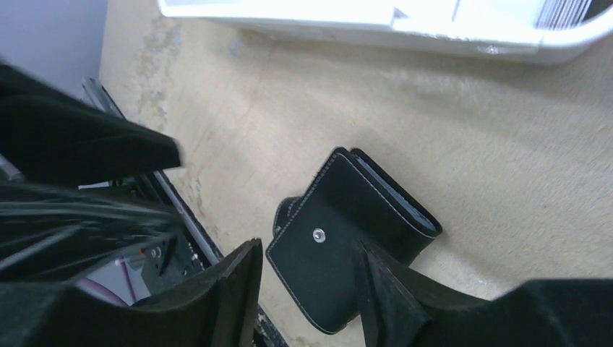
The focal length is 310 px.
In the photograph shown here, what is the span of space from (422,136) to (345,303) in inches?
4.30

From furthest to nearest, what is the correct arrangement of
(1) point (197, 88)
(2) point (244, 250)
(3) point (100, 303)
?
(1) point (197, 88)
(2) point (244, 250)
(3) point (100, 303)

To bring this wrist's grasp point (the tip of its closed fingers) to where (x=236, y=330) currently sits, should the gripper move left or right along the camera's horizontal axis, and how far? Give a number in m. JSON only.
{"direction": "left", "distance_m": 0.020}

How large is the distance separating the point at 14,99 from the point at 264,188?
0.166 metres

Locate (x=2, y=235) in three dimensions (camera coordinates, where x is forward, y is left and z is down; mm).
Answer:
(111, 111, 21)

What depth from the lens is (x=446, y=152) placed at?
16.8 centimetres

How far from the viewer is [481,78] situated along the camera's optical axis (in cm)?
15.5

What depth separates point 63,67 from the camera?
0.519 metres

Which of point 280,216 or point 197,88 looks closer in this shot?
point 280,216

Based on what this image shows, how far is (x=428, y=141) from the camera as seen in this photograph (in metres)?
0.174

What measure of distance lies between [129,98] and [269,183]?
0.313 meters

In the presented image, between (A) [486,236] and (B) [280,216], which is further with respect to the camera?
(B) [280,216]

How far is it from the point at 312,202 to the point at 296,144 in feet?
0.191

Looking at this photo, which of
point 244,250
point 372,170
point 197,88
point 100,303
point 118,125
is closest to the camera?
point 100,303

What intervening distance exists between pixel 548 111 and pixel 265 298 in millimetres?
242

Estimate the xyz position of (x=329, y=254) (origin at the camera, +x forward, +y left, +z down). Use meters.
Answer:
(0.194, -0.010, 0.047)

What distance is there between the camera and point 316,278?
0.659 feet

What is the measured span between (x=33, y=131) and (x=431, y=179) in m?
0.194

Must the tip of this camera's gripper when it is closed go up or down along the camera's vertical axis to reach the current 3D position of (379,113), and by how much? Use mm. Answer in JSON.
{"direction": "up", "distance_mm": 65}

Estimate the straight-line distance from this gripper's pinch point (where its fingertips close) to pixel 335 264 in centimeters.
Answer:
5.3

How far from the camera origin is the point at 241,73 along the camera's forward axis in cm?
27.5

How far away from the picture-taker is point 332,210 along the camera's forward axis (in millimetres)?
190

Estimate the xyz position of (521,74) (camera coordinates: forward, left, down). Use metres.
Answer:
(0.144, -0.097, -0.048)

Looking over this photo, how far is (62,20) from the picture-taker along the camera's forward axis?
1.569 feet

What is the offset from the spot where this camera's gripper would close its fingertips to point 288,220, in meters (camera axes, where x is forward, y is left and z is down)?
(0.066, 0.015, 0.002)

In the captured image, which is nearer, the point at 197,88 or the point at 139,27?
the point at 197,88

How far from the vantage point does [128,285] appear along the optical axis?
1.541ft
